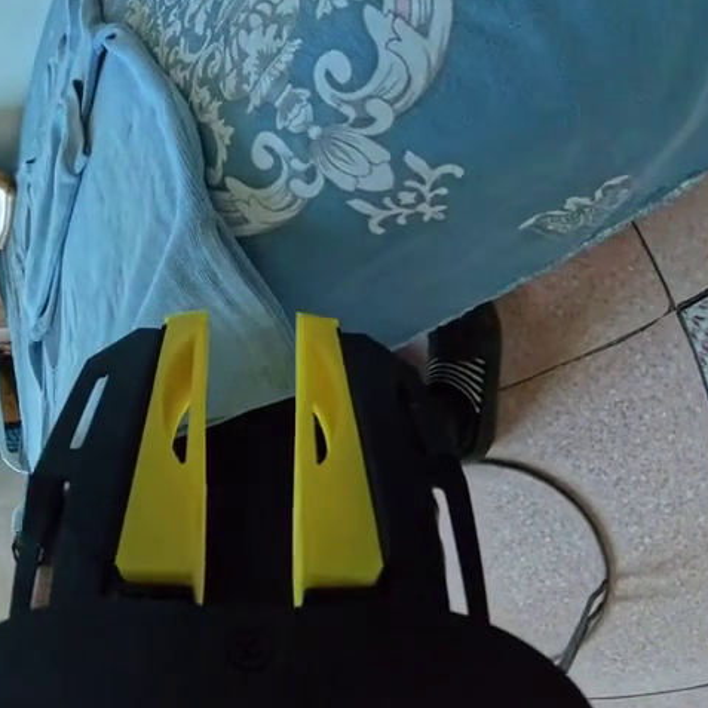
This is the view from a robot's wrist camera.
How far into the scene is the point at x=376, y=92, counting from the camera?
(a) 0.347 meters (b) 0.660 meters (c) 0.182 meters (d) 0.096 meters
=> c
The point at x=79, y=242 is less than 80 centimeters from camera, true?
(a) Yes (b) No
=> a
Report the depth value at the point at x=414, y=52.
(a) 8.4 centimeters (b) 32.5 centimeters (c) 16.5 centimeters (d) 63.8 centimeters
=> c
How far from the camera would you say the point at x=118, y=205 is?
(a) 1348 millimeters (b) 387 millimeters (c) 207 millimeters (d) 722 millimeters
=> b
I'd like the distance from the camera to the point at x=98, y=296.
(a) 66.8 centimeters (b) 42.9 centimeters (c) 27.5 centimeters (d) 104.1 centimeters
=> b
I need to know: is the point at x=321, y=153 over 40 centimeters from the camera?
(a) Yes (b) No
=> b
